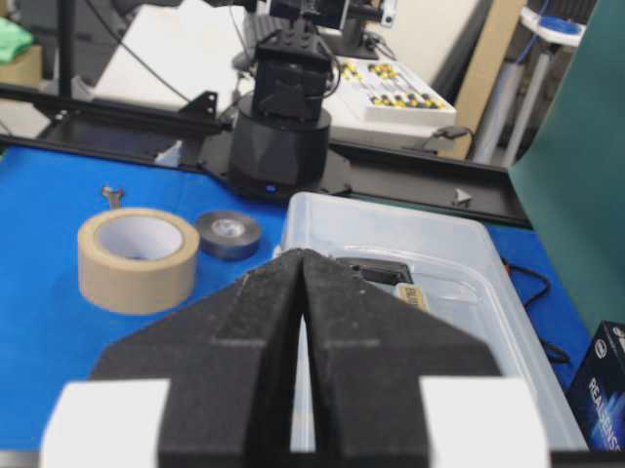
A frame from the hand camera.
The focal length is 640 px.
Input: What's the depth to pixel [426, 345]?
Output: 8.8 centimeters
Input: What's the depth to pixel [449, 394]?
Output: 7.8 centimeters
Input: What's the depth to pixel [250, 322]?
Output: 9.9 centimeters
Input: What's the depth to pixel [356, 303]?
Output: 10.8 centimeters
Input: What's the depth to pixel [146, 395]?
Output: 7.7 centimeters
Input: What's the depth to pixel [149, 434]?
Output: 7.0 centimeters
